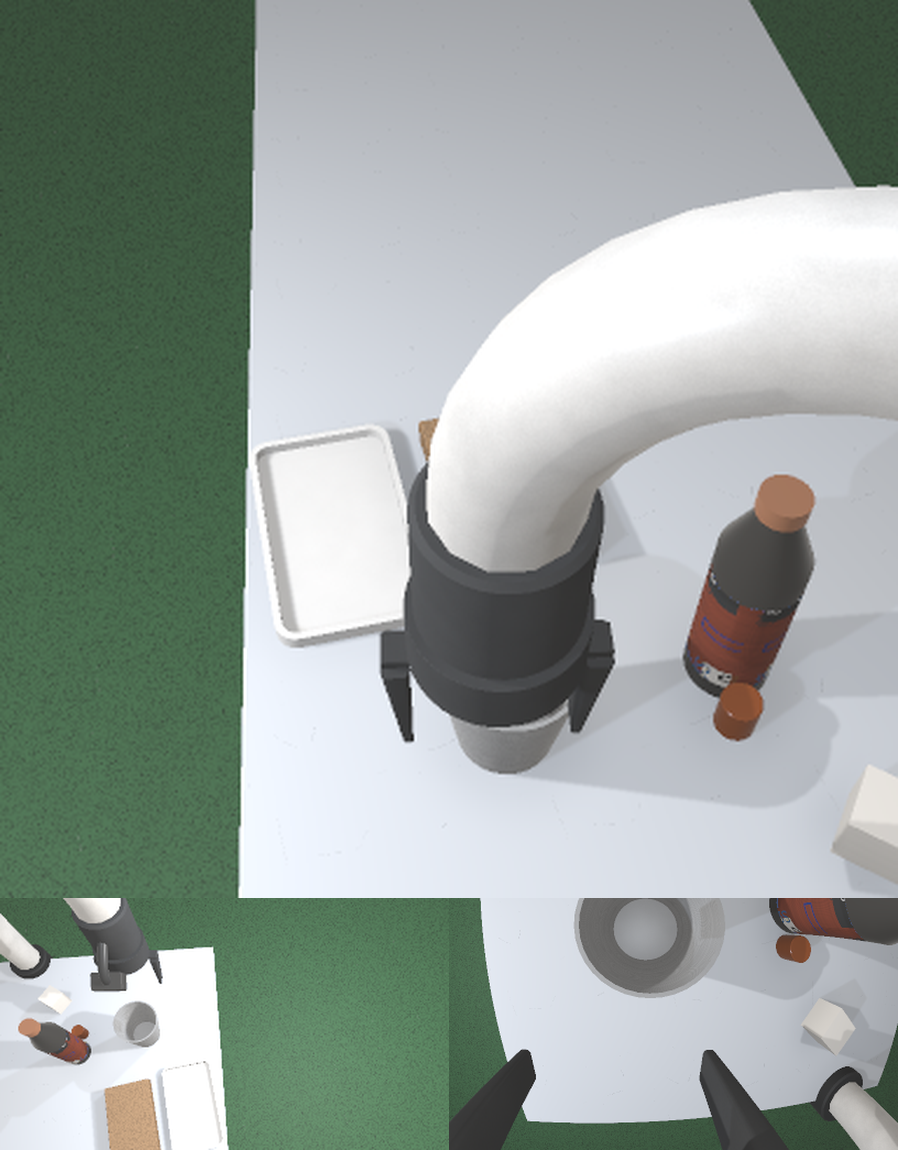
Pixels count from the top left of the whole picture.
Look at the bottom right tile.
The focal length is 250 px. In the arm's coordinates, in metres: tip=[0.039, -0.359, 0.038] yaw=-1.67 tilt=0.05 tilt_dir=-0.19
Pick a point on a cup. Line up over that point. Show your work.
Cup: at (649, 924)
Going straight down, the gripper lands at: (625, 996)
Offset right in the image ≈ 0.022 m
Offset up in the image ≈ 0.068 m
Image right, in the arm's axes = (cos(yaw), sin(yaw)) = (cos(-1.67), sin(-1.67)) = (-0.099, -0.995)
Image up, in the arm's axes = (-sin(yaw), cos(yaw)) = (0.995, -0.099)
Move = offset right * image right + offset up * image up = 0.022 * (-0.099, -0.995) + 0.068 * (0.995, -0.099) = (0.065, -0.029) m
Goal = tip + move = (0.039, -0.359) + (0.065, -0.029) = (0.104, -0.388) m
Length of the move = sqrt(0.065^2 + (-0.029)^2) = 0.071 m
Already lined up (within 0.02 m)? 0.071 >= 0.02, so no
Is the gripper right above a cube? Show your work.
Cube: at (829, 1026)
Going straight down, the gripper lands at: (625, 996)
Offset right in the image ≈ 0.211 m
Offset up in the image ≈ -0.013 m
Image right, in the arm's axes = (cos(yaw), sin(yaw)) = (cos(-1.67), sin(-1.67)) = (-0.099, -0.995)
Image up, in the arm's axes = (-sin(yaw), cos(yaw)) = (0.995, -0.099)
Move = offset right * image right + offset up * image up = 0.211 * (-0.099, -0.995) + (-0.013) * (0.995, -0.099) = (-0.034, -0.209) m
Goal = tip + move = (0.039, -0.359) + (-0.034, -0.209) = (0.005, -0.568) m
Length of the move = sqrt((-0.034)^2 + (-0.209)^2) = 0.212 m
Lined up (within 0.02 m)? 0.212 >= 0.02, so no
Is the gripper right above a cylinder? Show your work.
Cylinder: at (794, 948)
Going straight down, the gripper lands at: (625, 996)
Offset right in the image ≈ 0.156 m
Offset up in the image ≈ 0.059 m
Image right, in the arm's axes = (cos(yaw), sin(yaw)) = (cos(-1.67), sin(-1.67)) = (-0.099, -0.995)
Image up, in the arm's axes = (-sin(yaw), cos(yaw)) = (0.995, -0.099)
Move = offset right * image right + offset up * image up = 0.156 * (-0.099, -0.995) + 0.059 * (0.995, -0.099) = (0.043, -0.161) m
Goal = tip + move = (0.039, -0.359) + (0.043, -0.161) = (0.082, -0.520) m
Length of the move = sqrt(0.043^2 + (-0.161)^2) = 0.167 m
Lined up (within 0.02 m)? 0.167 >= 0.02, so no
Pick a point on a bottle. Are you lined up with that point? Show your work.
Bottle: at (864, 906)
Going straight down, the gripper lands at: (625, 996)
Offset right in the image ≈ 0.143 m
Offset up in the image ≈ 0.093 m
Image right, in the arm's axes = (cos(yaw), sin(yaw)) = (cos(-1.67), sin(-1.67)) = (-0.099, -0.995)
Image up, in the arm's axes = (-sin(yaw), cos(yaw)) = (0.995, -0.099)
Move = offset right * image right + offset up * image up = 0.143 * (-0.099, -0.995) + 0.093 * (0.995, -0.099) = (0.078, -0.151) m
Goal = tip + move = (0.039, -0.359) + (0.078, -0.151) = (0.117, -0.510) m
Length of the move = sqrt(0.078^2 + (-0.151)^2) = 0.170 m
Lined up (within 0.02 m)? 0.170 >= 0.02, so no
